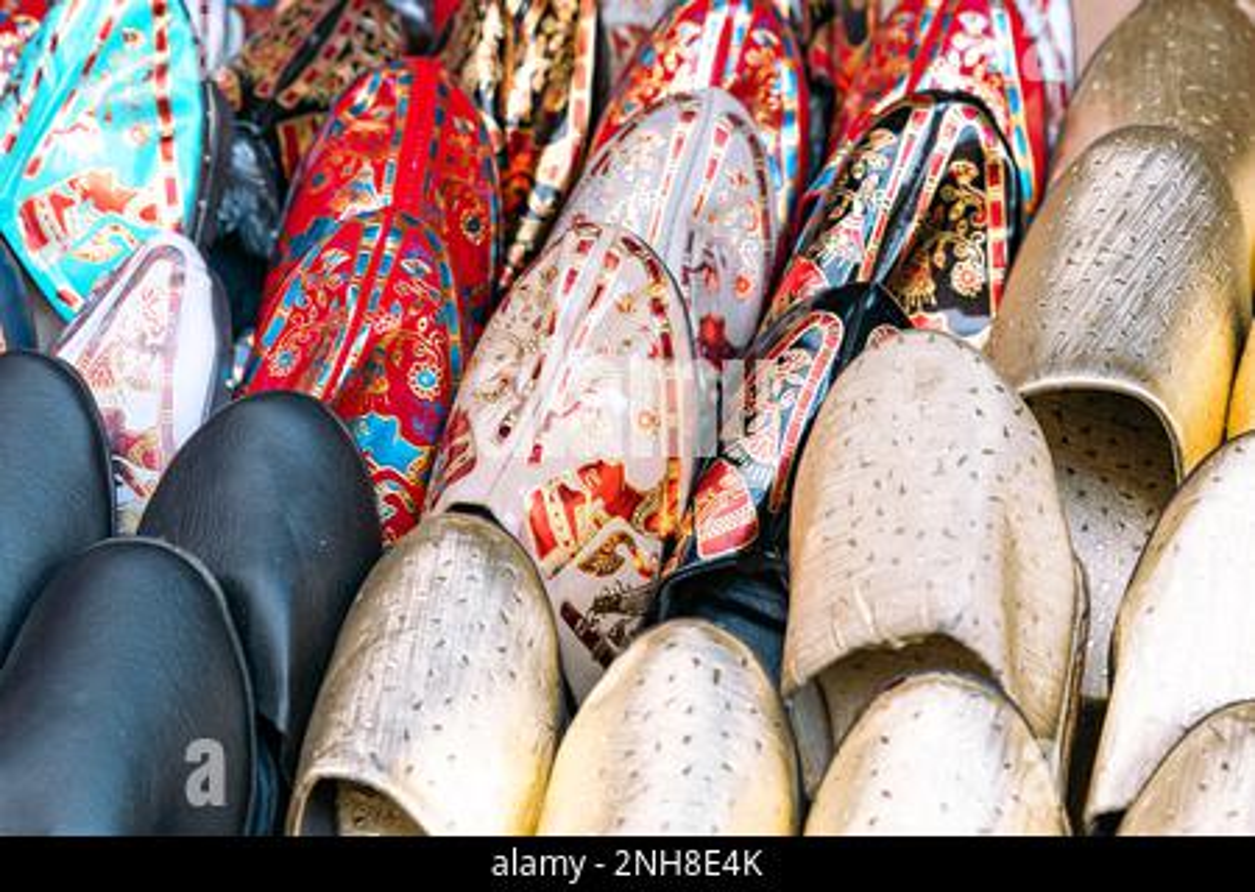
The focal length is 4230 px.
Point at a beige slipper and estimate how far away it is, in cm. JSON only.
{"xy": [930, 539], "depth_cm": 144.5}
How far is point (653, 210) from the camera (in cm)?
178.5
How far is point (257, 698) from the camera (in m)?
1.486
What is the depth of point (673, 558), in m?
1.612
